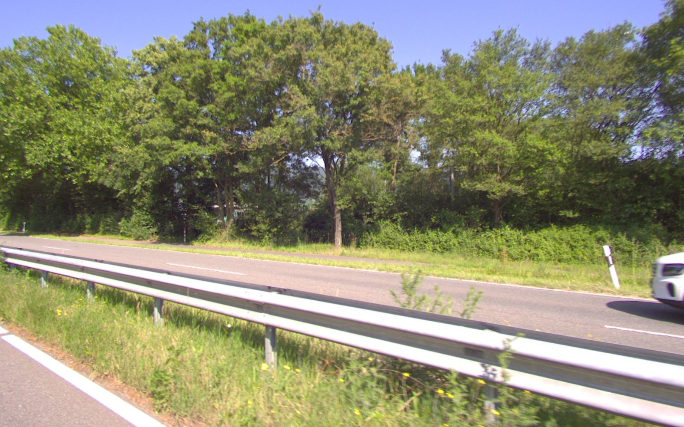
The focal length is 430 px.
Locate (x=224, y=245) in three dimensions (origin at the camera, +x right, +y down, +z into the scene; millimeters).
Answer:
(-7047, 1863, 25545)

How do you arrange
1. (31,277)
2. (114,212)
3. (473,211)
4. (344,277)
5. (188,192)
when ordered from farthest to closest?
(114,212)
(188,192)
(473,211)
(344,277)
(31,277)

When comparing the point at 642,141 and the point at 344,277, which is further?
the point at 642,141

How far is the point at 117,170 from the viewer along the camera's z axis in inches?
1207

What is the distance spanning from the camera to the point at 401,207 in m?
28.8

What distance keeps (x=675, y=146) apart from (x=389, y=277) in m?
15.7

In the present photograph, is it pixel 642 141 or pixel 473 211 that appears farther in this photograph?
pixel 473 211

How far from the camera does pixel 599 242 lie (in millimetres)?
21015

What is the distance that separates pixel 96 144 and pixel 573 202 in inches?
1311

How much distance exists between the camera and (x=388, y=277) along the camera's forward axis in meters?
12.6

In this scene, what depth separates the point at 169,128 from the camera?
22.7 m

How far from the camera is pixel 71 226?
38327 mm

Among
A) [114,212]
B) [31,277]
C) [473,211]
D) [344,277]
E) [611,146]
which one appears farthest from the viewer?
[114,212]

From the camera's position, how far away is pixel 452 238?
24913mm

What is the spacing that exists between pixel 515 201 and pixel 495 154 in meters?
4.89

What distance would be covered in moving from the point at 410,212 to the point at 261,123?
35.1ft

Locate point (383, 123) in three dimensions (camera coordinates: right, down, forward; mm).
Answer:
(2004, -4323, 21431)

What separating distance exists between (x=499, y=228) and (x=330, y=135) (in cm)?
1240

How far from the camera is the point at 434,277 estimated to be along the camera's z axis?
12.4m

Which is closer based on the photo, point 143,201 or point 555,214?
point 555,214

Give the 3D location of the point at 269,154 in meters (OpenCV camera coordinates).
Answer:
(-3.69, -2.90, 21.55)

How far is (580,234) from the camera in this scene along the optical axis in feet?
70.7

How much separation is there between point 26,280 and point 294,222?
14395 millimetres
